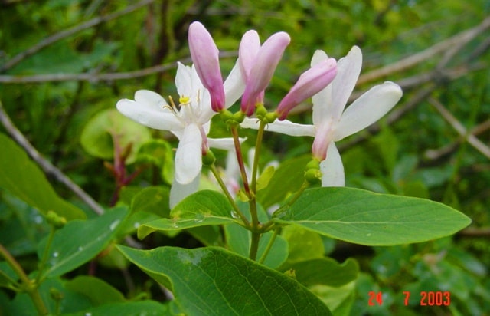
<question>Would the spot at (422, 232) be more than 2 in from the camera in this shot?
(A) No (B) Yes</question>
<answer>(B) Yes</answer>
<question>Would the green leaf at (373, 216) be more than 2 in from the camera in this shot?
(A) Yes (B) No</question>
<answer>(A) Yes</answer>
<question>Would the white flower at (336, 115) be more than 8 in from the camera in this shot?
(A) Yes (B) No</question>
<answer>(B) No</answer>
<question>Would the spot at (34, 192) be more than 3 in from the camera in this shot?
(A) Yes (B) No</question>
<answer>(A) Yes</answer>
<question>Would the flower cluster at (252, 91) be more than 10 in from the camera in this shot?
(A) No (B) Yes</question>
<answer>(A) No</answer>
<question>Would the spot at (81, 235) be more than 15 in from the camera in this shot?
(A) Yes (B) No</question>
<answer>(B) No</answer>
